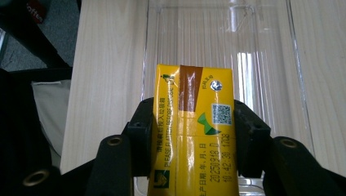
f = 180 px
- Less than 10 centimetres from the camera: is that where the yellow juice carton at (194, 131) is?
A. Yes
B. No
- A
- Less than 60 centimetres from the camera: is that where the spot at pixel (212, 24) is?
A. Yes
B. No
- A
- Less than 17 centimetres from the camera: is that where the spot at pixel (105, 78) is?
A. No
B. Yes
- A
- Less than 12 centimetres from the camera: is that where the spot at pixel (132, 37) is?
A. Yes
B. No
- B
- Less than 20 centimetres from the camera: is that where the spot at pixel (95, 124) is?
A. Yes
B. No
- B
